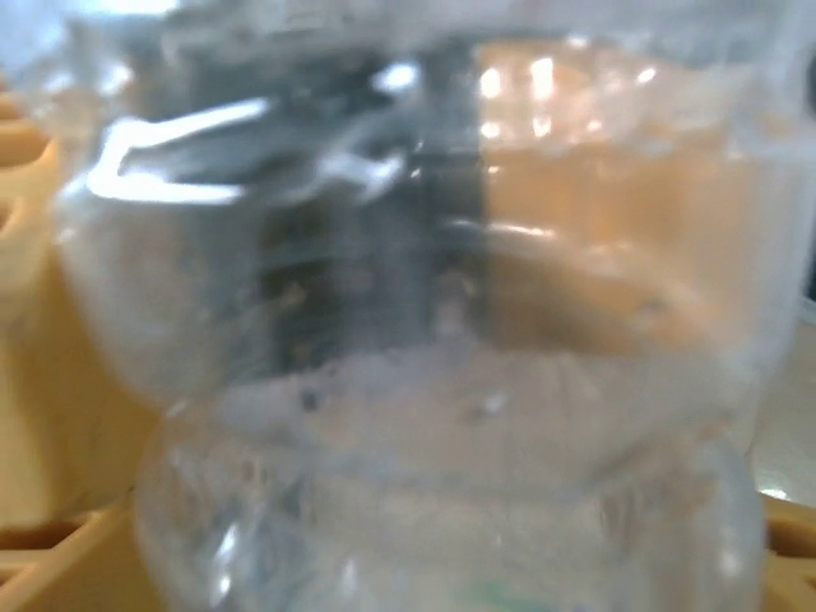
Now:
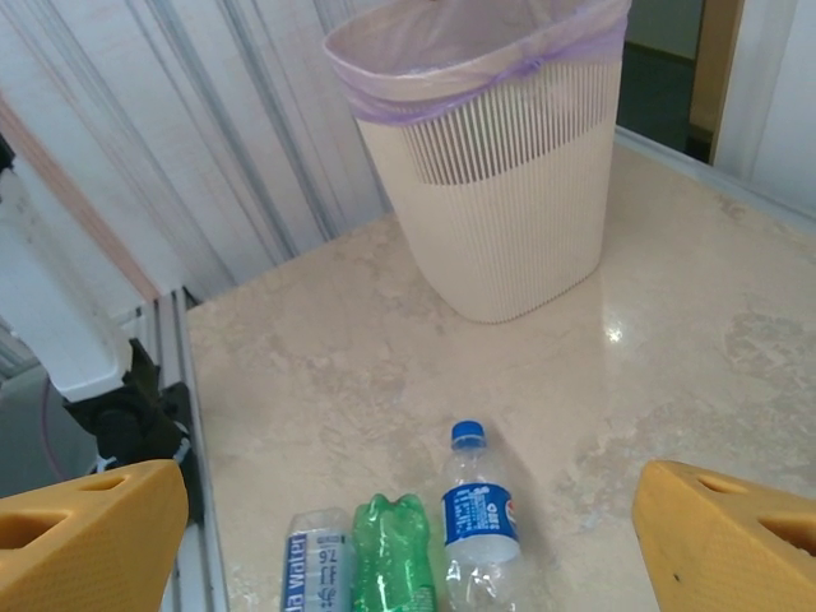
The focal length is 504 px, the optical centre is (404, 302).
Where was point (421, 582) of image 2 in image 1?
out of view
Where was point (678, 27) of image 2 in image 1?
out of view
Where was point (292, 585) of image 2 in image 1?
out of view
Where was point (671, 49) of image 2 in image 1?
out of view
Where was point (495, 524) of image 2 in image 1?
out of view
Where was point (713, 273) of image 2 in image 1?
out of view
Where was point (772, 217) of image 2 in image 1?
out of view
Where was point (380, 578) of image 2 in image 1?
out of view
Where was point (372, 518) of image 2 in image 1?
out of view
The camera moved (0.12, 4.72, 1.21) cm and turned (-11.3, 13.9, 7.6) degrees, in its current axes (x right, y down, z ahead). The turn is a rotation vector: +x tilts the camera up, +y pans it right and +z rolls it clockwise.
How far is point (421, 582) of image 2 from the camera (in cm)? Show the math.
In image 1: out of view, so can't triangulate
Estimated depth ≈ 36.7 cm
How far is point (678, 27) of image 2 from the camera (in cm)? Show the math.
In image 1: out of view, so can't triangulate
Estimated depth ≈ 234.2 cm
